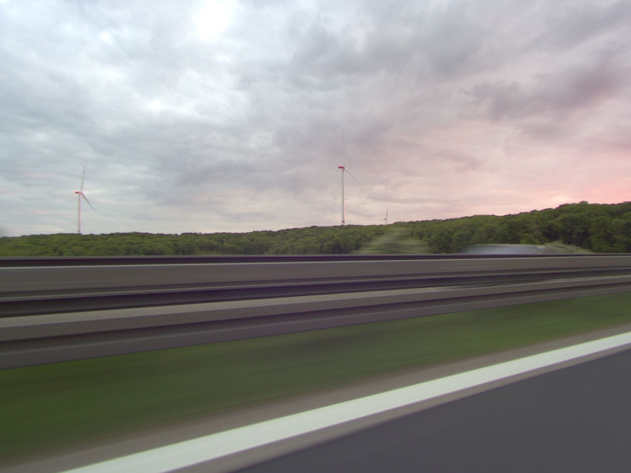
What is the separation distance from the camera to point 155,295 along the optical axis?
5.62 metres

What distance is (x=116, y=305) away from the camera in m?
5.20

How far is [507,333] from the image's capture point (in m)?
6.24

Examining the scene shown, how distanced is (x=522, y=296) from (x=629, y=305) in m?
3.93

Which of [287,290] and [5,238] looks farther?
[5,238]

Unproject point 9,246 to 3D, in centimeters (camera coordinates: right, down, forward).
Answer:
(-1493, 48, 1919)

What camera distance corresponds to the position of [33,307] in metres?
4.81

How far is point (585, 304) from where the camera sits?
8408 millimetres

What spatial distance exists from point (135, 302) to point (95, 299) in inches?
18.9

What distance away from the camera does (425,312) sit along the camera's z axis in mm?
5317

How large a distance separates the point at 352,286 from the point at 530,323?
9.91 ft

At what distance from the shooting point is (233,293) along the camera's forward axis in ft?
20.3

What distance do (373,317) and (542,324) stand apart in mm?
3801

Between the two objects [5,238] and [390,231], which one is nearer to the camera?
[5,238]

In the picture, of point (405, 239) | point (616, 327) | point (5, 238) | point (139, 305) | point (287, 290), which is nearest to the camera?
point (139, 305)

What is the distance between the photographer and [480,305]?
594 centimetres

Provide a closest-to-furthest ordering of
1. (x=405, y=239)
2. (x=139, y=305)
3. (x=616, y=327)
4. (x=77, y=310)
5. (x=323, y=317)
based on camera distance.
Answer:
(x=323, y=317)
(x=77, y=310)
(x=139, y=305)
(x=616, y=327)
(x=405, y=239)

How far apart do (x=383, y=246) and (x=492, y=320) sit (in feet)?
75.1

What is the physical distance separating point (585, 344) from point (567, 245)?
4508 cm

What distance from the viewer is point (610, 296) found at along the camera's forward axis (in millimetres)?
9219

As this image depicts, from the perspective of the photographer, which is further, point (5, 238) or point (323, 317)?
point (5, 238)

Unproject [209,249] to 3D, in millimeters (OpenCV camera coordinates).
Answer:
(-6209, 729, 23215)

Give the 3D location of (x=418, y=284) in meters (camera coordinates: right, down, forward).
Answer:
(2.14, 0.96, 8.35)
